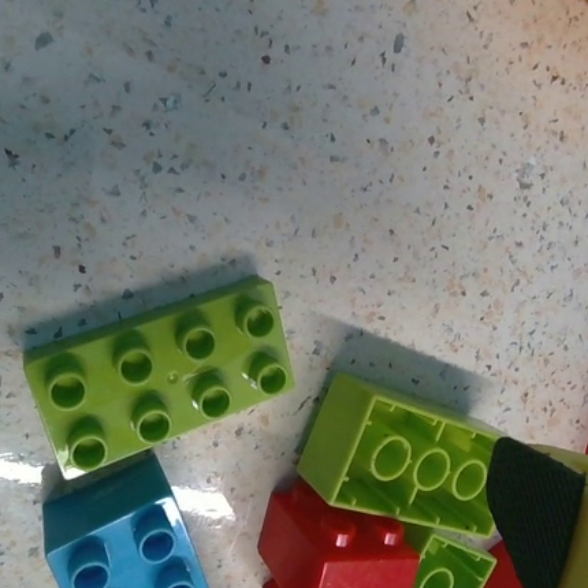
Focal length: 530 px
**If the blue brick at pixel (121, 549) should be pushed away from the upturned green brick at pixel (401, 460), do the fingers go on its left or right side in the camera image?**
right

**Would a sideways shift to the camera's left take the gripper toward or away from the upturned green brick at pixel (401, 460)?**
away from

**Which of the upturned green brick at pixel (401, 460) or the blue brick at pixel (121, 549) has the larger y coordinate if y increases downward in the image?**
the blue brick

**Suppose the image is mirrored top-to-bottom; is the upturned green brick at pixel (401, 460) then positioned lower in it than the blue brick at pixel (121, 549)?**
yes

